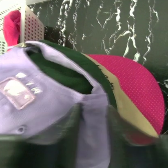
Prompt: The magenta cap at [134, 81], relative to the gripper: left side or right side?
Response: Right

Prompt: How far forward must the end effector still travel before its fingertips draw even with the magenta cap at [134, 81]?
Response: 0.058 m

